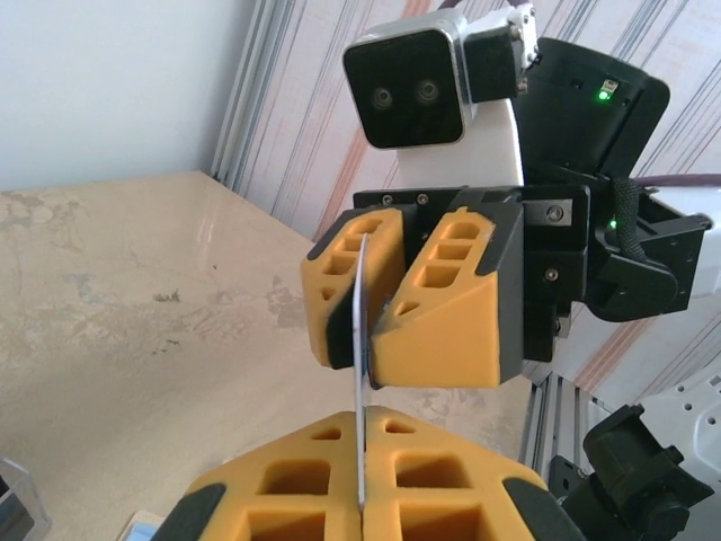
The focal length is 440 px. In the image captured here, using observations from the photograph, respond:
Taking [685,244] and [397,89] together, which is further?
[685,244]

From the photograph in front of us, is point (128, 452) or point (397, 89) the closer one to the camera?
point (397, 89)

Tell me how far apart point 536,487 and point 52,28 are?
0.729m

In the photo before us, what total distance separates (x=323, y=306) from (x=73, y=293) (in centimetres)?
44.2

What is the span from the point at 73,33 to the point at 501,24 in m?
0.652

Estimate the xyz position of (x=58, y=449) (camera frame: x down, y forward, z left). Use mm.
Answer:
(135, 323, 222)

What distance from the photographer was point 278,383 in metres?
0.466

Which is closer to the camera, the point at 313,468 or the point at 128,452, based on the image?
the point at 313,468

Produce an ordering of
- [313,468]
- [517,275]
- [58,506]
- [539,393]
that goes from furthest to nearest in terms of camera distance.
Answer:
[539,393]
[58,506]
[517,275]
[313,468]

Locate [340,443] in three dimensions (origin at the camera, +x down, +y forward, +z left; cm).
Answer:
(3.0, 7.6, 0.3)

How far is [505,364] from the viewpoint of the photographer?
130 mm

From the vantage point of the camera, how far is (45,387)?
1.182 ft

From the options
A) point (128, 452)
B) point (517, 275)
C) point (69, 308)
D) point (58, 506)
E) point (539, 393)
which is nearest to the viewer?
point (517, 275)

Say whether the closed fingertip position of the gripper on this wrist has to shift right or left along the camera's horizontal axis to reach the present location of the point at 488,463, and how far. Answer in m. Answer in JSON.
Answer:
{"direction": "right", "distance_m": 0.020}

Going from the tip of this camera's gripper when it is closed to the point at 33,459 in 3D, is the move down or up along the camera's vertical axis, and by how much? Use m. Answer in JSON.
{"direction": "down", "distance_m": 0.103}

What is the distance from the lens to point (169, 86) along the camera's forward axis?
2.485 feet

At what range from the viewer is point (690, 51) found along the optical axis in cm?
53.7

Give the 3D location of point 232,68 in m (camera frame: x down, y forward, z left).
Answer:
(-0.388, 0.850, 0.240)

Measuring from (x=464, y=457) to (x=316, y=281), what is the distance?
0.258 ft

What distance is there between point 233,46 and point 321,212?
0.358 metres

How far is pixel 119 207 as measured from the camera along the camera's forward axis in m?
0.631

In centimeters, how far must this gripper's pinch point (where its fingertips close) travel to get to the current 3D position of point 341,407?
39.7

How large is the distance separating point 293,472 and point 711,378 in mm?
421

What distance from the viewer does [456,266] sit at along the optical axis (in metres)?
0.125

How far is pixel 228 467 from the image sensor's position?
0.069 metres

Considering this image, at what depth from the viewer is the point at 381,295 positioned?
0.146m

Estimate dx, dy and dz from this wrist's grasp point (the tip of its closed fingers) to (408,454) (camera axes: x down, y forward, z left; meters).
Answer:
(-0.004, -0.023, -0.008)
